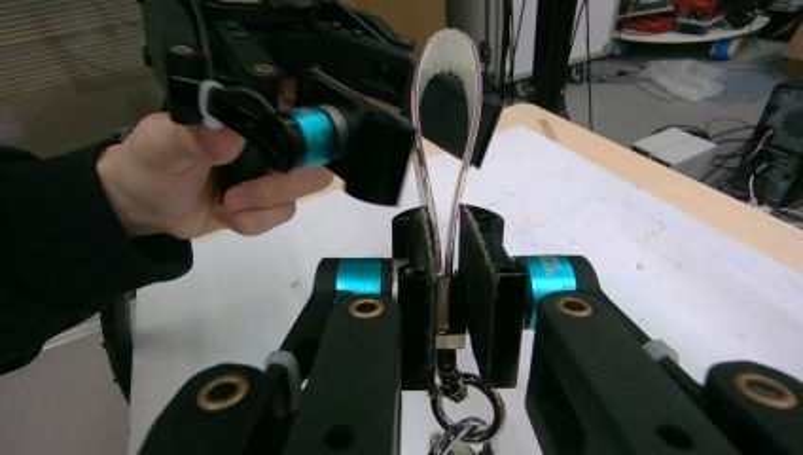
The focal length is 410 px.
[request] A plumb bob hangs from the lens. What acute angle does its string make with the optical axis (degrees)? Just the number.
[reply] 51
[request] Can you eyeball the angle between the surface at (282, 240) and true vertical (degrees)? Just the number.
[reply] 90
